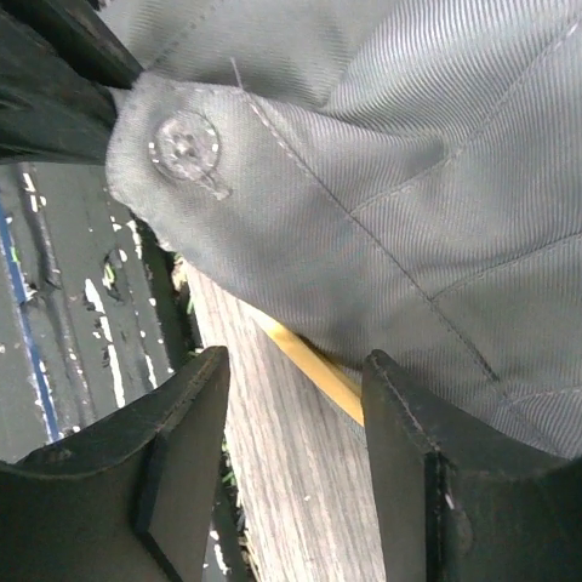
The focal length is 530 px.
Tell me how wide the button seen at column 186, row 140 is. Close to 1.5 centimeters.
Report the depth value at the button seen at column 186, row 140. That's 11.7 centimeters.
